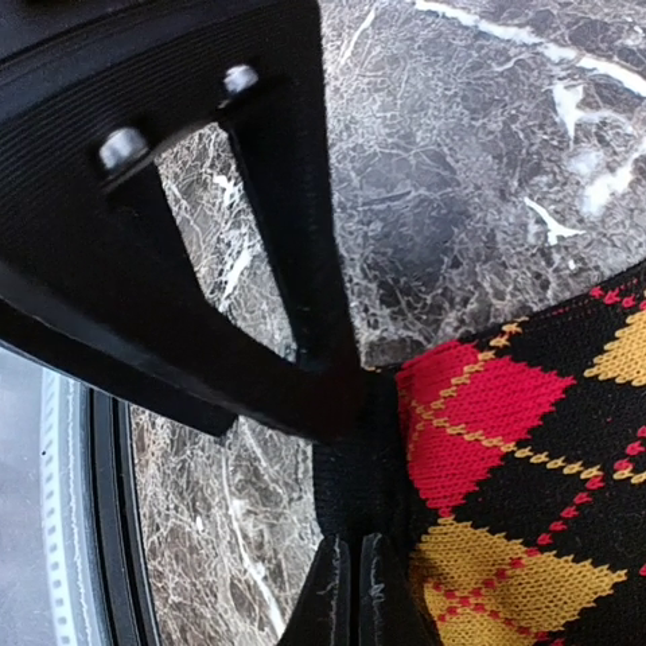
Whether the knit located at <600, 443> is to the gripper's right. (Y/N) Y.
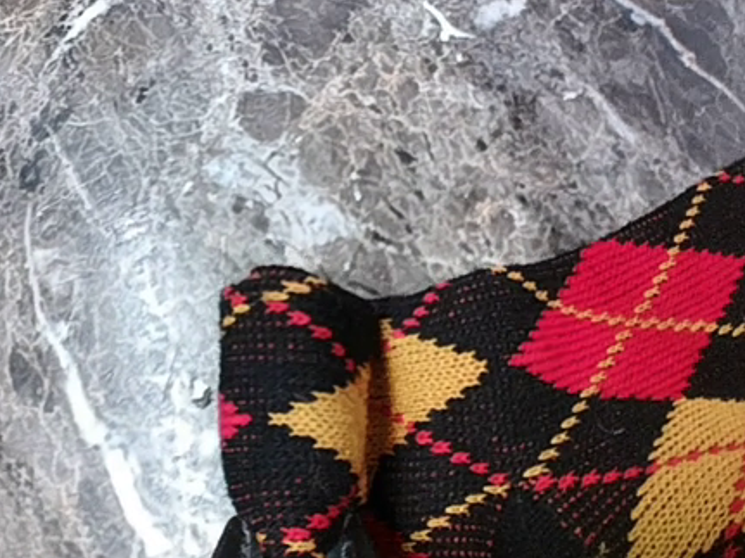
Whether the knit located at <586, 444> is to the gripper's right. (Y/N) Y.
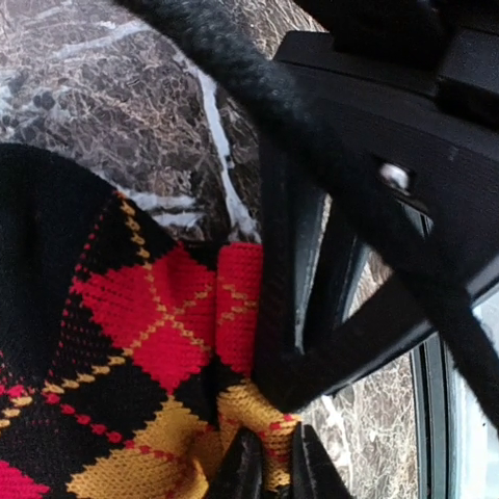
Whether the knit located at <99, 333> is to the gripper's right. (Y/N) N.
